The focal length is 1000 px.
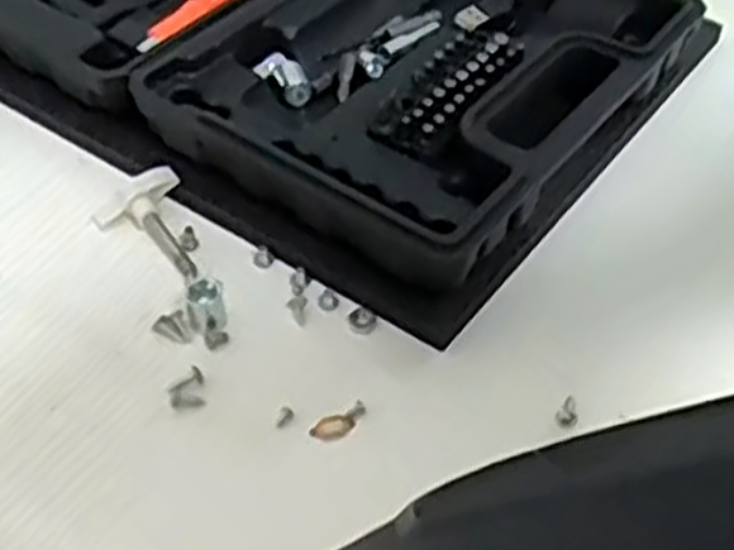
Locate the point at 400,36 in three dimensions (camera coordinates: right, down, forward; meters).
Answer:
(0.016, -0.111, 0.465)

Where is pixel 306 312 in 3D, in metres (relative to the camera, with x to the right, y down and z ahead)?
(-0.023, 0.014, 0.380)

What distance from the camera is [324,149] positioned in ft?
1.31

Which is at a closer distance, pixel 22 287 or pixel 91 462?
pixel 91 462

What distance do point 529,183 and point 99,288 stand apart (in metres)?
0.17

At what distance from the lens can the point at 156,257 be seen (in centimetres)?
39.8

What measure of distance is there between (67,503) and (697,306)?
22.9 centimetres

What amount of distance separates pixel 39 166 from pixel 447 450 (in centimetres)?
22.6

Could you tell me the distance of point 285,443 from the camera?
341mm

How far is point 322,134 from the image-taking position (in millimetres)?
406

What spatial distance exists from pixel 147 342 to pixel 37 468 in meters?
0.06

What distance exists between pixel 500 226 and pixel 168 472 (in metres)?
0.14

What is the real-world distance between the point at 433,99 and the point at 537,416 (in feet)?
0.46

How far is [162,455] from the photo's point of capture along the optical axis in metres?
0.34

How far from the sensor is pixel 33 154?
17.62 inches

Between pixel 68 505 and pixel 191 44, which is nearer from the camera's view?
pixel 68 505

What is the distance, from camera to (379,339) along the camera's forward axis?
372mm

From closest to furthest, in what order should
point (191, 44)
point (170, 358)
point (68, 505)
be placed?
point (68, 505) → point (170, 358) → point (191, 44)

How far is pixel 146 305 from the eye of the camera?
382 mm

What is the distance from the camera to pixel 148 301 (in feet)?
1.25

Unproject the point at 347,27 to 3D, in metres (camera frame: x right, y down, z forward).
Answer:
(-0.009, -0.116, 0.467)

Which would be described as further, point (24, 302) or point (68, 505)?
point (24, 302)

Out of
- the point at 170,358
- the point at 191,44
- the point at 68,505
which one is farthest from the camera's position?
the point at 191,44
